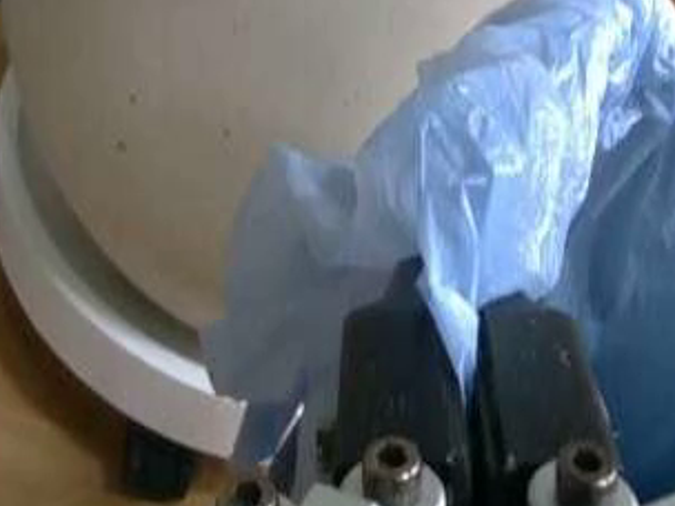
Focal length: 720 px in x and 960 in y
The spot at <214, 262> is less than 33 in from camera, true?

Yes

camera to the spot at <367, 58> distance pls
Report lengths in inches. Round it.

13

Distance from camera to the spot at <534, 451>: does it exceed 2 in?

Yes

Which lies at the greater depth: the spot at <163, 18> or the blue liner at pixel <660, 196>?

spot at <163, 18>

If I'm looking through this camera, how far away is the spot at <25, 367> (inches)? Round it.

22

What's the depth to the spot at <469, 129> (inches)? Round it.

5

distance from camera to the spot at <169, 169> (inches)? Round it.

15

